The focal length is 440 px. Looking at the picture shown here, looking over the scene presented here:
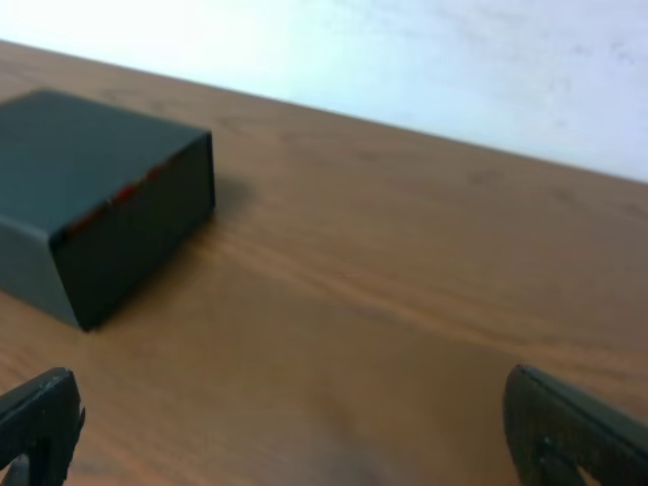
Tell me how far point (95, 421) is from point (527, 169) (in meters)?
0.529

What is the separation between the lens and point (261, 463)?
0.252m

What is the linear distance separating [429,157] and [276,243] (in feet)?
0.839

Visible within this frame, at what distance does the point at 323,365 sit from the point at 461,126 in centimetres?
42.7

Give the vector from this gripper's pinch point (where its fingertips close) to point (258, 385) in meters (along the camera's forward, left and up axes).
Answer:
(0.195, 0.035, -0.061)

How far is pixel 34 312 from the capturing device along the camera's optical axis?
12.28 inches

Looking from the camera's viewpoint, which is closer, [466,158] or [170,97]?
[466,158]

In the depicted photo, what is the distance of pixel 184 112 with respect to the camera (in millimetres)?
593

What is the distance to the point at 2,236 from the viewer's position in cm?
26.2

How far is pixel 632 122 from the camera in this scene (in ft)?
1.789

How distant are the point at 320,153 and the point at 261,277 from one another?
0.227 metres

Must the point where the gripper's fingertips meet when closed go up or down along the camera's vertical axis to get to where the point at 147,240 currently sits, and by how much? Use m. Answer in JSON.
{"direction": "up", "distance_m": 0.036}

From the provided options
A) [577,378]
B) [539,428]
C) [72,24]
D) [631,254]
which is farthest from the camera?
[72,24]

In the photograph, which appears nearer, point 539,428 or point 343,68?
point 539,428

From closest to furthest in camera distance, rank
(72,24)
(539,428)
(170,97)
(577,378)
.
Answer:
1. (539,428)
2. (577,378)
3. (170,97)
4. (72,24)

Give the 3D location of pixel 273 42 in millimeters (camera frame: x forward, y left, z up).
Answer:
(618, 73, 286)

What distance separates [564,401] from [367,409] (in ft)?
0.730

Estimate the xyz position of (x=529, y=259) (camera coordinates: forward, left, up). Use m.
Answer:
(0.423, -0.189, -0.016)

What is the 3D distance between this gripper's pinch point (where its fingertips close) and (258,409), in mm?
199

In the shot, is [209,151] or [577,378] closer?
[577,378]

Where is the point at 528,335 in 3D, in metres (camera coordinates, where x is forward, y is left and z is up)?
(0.351, -0.156, -0.071)

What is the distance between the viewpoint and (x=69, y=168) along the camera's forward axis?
30.6 centimetres

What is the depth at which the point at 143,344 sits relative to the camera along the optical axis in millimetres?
303

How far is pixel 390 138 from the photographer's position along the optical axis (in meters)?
0.585

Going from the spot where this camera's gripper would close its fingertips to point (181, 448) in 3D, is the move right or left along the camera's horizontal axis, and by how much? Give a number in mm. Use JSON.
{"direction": "left", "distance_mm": 76}

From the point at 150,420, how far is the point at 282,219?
22.4 cm

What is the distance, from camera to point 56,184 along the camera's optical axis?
289mm
